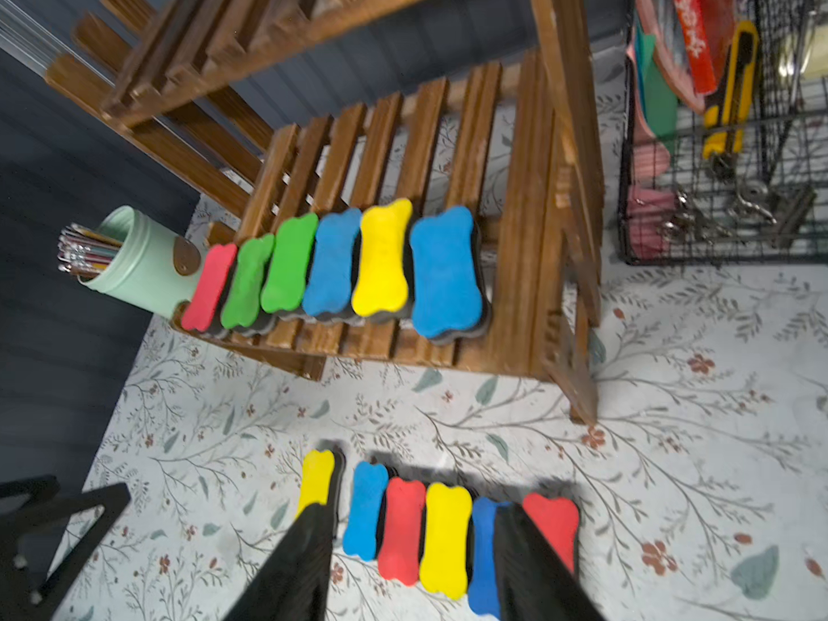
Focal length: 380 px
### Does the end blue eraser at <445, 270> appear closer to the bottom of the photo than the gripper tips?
No.

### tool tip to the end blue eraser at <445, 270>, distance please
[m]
0.133 m.

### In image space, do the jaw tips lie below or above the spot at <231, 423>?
Below.

